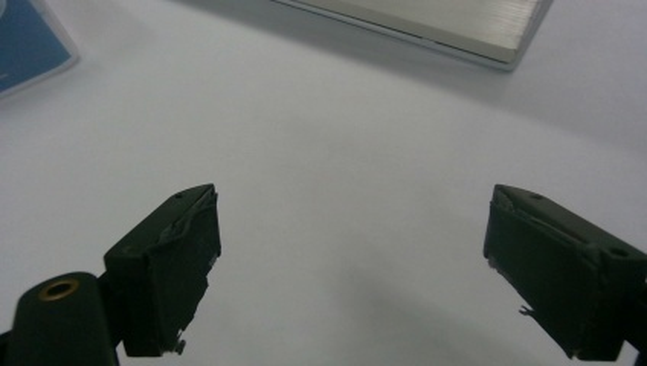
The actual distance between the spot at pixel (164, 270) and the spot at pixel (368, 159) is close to 5.2 in.
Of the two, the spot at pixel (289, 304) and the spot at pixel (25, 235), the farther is the spot at pixel (25, 235).
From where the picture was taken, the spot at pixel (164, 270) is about 2.6 in away.
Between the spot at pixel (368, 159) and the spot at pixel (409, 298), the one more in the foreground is the spot at pixel (409, 298).
